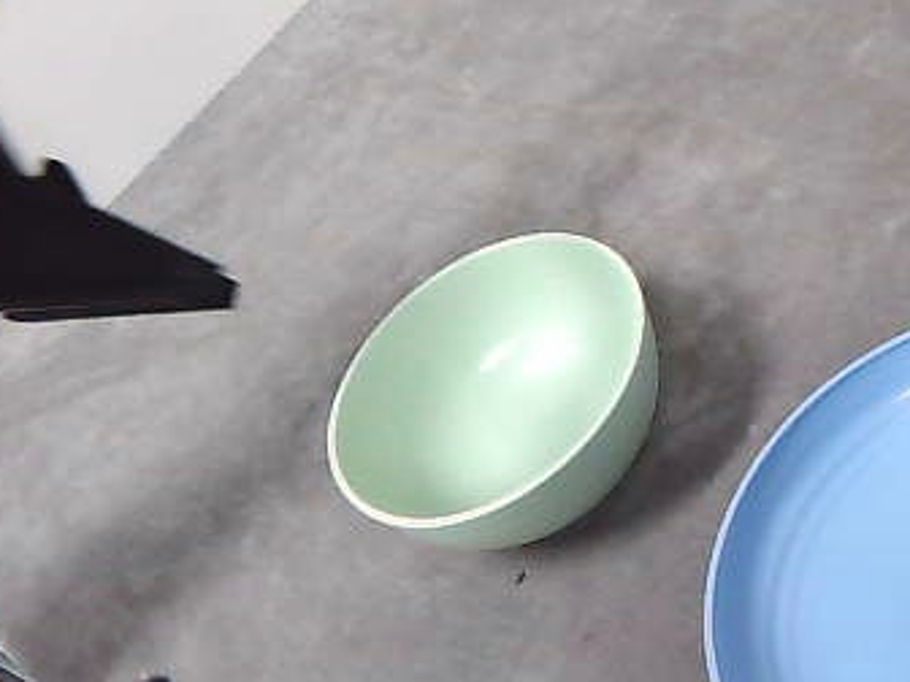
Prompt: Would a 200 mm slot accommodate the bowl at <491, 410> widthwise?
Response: Yes.

